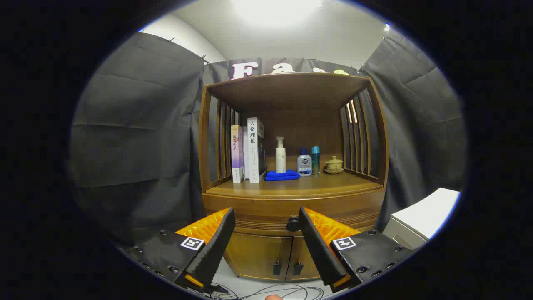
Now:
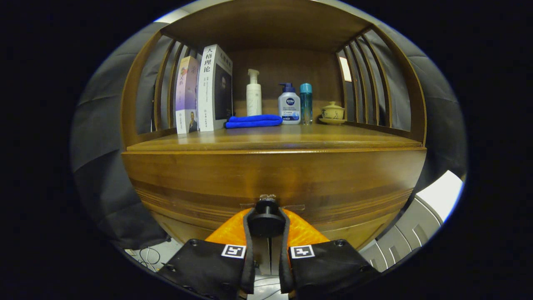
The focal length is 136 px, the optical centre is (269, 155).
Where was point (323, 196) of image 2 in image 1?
hidden
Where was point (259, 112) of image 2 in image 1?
[284, 169]
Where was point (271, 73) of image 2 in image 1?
[291, 134]
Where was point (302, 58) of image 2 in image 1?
[312, 119]
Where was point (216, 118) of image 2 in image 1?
[259, 174]
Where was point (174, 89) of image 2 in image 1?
[226, 147]
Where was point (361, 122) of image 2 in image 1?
[353, 170]
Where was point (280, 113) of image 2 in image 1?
[298, 169]
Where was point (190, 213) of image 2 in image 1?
[252, 227]
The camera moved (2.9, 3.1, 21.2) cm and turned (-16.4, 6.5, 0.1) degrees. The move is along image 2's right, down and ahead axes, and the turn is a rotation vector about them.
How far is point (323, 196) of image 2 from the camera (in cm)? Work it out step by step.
In image 1: hidden, so can't triangulate
Estimated depth ≈ 13.7 cm
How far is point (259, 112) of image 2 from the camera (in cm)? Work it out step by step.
In image 1: (284, 169)
Lens distortion: too large to triangulate
Estimated depth ≈ 35.4 cm
